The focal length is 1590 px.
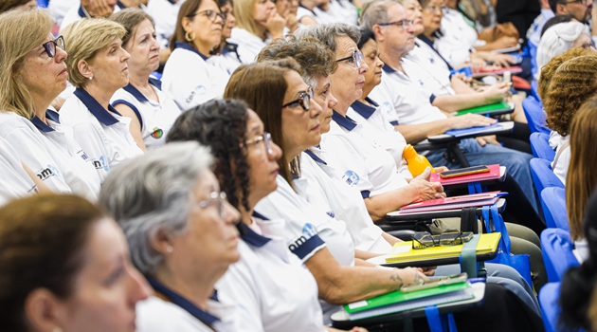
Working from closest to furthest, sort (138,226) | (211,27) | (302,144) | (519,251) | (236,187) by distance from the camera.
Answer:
(138,226)
(236,187)
(302,144)
(519,251)
(211,27)

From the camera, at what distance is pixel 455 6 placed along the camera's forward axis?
734 inches

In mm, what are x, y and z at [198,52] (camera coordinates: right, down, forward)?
(-623, -706, 9913)

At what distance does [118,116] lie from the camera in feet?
22.7

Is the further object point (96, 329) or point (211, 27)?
point (211, 27)

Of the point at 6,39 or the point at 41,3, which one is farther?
the point at 41,3

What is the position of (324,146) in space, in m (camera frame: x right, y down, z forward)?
(0.11, -0.08, 6.73)

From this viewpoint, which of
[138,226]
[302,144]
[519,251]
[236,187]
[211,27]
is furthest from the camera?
[211,27]

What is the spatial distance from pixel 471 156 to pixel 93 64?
355 cm

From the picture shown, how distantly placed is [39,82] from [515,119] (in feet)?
22.5

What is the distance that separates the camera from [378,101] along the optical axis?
31.7ft

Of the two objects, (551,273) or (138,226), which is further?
(551,273)

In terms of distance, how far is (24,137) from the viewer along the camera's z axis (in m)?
5.51

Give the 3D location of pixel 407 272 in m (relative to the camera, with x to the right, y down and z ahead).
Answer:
(0.33, 0.32, 4.80)

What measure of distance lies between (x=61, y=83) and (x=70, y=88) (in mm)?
1890

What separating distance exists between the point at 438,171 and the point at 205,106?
420cm

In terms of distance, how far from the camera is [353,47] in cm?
745

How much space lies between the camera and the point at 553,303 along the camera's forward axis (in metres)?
3.89

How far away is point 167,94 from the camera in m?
8.97

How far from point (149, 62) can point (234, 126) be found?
4.00 metres

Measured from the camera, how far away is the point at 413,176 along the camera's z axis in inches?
324

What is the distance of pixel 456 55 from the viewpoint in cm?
1492

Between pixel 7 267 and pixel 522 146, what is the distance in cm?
869
